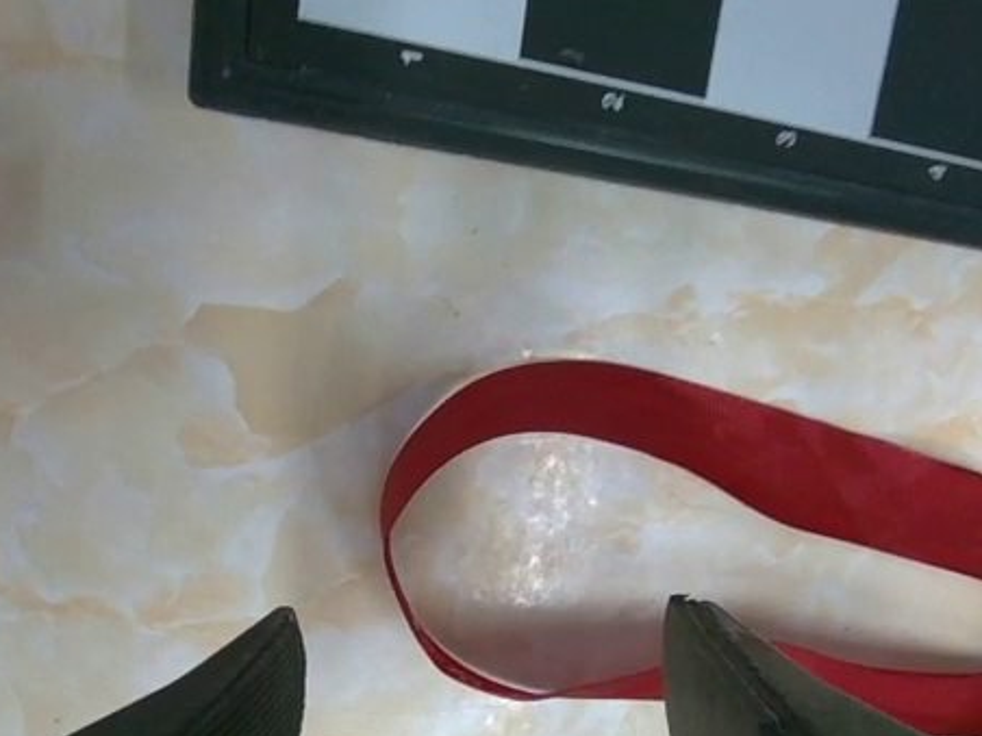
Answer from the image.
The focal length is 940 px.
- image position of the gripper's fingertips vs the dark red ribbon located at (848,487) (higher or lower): lower
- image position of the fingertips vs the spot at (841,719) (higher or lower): higher
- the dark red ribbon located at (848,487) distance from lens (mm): 221
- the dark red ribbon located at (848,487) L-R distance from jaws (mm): right 83
